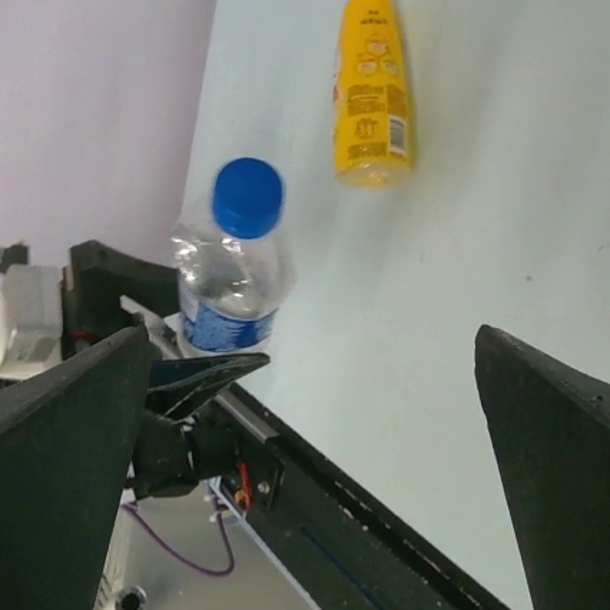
**If this scene were split into depth-ordered layers for compositing, would the layer for the blue cap at (247, 202) sit below the layer for the yellow bottle at (371, 138)?**
No

**If the blue cap at (247, 202) were in the middle of the frame, which direction, right or left, would the camera turn to put the yellow bottle at (371, 138) there instead?**
Right

**In a camera frame with z pointing forward, is the z-offset from the yellow bottle at (371, 138) to the blue cap at (247, 202) positive or negative?**
Negative

**Scanning the image from right to left, would you reach the yellow bottle at (371, 138) before or after the gripper?**
Before

